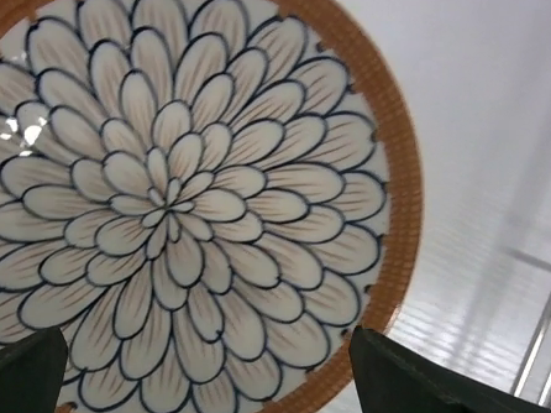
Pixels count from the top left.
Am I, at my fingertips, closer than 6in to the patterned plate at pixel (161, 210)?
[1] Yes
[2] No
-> [1]
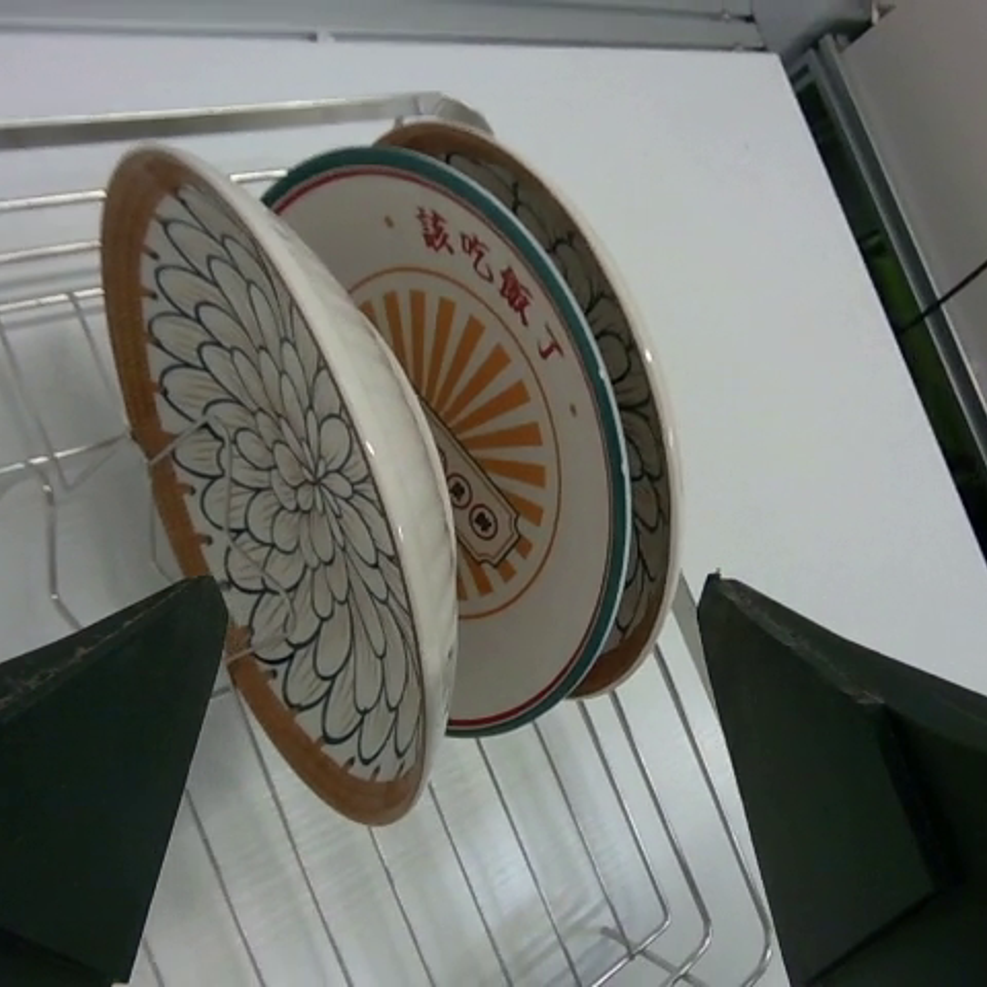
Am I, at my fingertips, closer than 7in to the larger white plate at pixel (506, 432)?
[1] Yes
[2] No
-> [1]
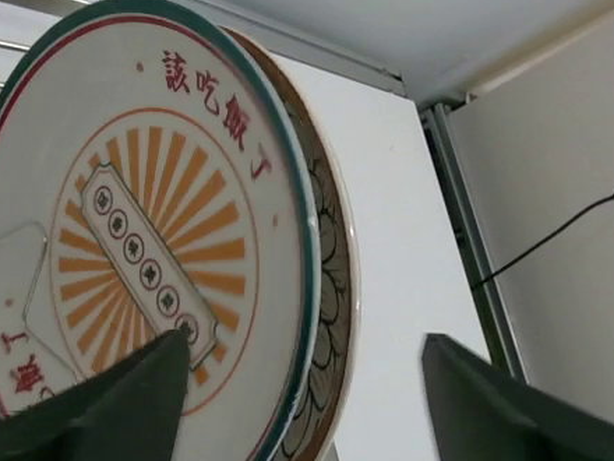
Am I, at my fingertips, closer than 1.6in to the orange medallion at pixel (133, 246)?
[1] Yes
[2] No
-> [2]
